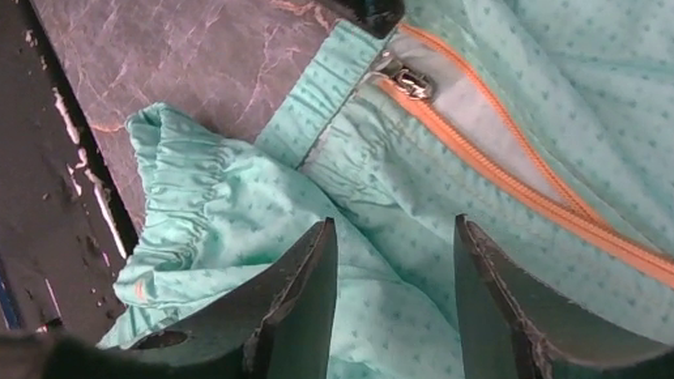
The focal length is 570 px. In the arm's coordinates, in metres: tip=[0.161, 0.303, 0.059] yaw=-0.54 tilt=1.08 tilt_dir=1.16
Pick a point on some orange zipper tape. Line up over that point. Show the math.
Orange zipper tape: pixel (666, 271)
Spot straight below the gripper: (427, 241)
Error right in the picture ~ 0.072 m
Error up in the picture ~ -0.011 m
Picture right, in the arm's axes = (cos(yaw), sin(yaw)) = (cos(-0.54), sin(-0.54)) = (0.858, -0.514)
Picture up, in the arm's axes = (-sin(yaw), cos(yaw)) = (0.514, 0.858)
Move = error right * picture right + error up * picture up = 0.072 * (0.858, -0.514) + (-0.011) * (0.514, 0.858) = (0.056, -0.046) m
Goal = tip + move = (0.161, 0.303) + (0.056, -0.046) = (0.217, 0.257) m
Distance to move = sqrt(0.056**2 + (-0.046)**2) = 0.072 m
Lined up already (within 0.02 m)? 0.072 >= 0.02, so no
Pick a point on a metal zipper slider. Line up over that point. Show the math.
Metal zipper slider: pixel (413, 82)
Spot straight below the gripper: (427, 241)
Error right in the picture ~ -0.004 m
Error up in the picture ~ 0.056 m
Picture right, in the arm's axes = (cos(yaw), sin(yaw)) = (cos(-0.54), sin(-0.54)) = (0.858, -0.514)
Picture up, in the arm's axes = (-sin(yaw), cos(yaw)) = (0.514, 0.858)
Move = error right * picture right + error up * picture up = -0.004 * (0.858, -0.514) + 0.056 * (0.514, 0.858) = (0.025, 0.050) m
Goal = tip + move = (0.161, 0.303) + (0.025, 0.050) = (0.186, 0.353) m
Distance to move = sqrt(0.025**2 + 0.050**2) = 0.056 m
Lined up already (within 0.02 m)? 0.056 >= 0.02, so no
